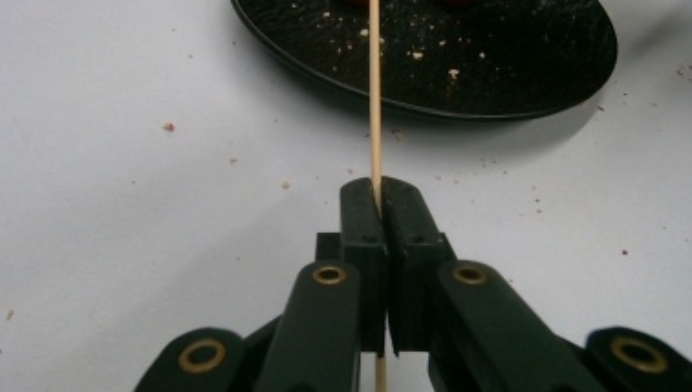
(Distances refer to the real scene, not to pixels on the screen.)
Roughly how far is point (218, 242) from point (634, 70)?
0.251 m

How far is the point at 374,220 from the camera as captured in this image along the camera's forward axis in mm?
85

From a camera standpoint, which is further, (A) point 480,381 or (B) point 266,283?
(B) point 266,283

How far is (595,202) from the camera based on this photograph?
0.561 ft

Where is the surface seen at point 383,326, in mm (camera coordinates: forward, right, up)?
(81, 7, -26)

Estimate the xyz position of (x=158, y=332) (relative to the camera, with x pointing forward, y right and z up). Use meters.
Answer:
(0.118, -0.056, -0.041)

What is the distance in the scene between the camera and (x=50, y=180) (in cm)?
14.1

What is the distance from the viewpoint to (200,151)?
0.517 ft

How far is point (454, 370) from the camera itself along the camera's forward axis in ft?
0.226

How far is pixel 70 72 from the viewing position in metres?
0.173

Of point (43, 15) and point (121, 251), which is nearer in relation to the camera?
point (121, 251)

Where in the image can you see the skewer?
(372, 79)

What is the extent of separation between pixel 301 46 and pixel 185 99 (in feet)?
0.184

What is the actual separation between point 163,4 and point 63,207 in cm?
13.1

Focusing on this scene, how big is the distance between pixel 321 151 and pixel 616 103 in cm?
16.4

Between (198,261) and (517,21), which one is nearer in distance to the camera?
(198,261)

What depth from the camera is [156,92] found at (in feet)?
0.565

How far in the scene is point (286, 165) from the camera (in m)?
0.159
